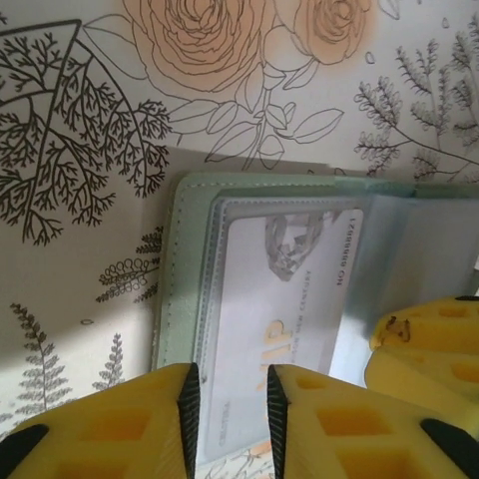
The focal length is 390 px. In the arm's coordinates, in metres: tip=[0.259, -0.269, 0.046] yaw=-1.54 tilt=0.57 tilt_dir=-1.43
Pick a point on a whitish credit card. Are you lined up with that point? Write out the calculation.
Whitish credit card: pixel (288, 261)
Where the gripper would land: (189, 334)
Offset right in the picture ≈ 0.033 m
Offset up in the picture ≈ 0.015 m
Picture right, in the arm's axes = (cos(yaw), sin(yaw)) = (cos(-1.54), sin(-1.54)) = (0.031, -1.000)
Picture up, in the arm's axes = (-sin(yaw), cos(yaw)) = (1.000, 0.031)
Move = offset right × picture right + offset up × picture up = 0.033 × (0.031, -1.000) + 0.015 × (1.000, 0.031) = (0.016, -0.033) m
Goal = tip + move = (0.259, -0.269) + (0.016, -0.033) = (0.275, -0.302) m
Length of the move = √(0.016² + (-0.033)²) = 0.037 m
Lined up (within 0.02 m)? 0.037 ≥ 0.02, so no
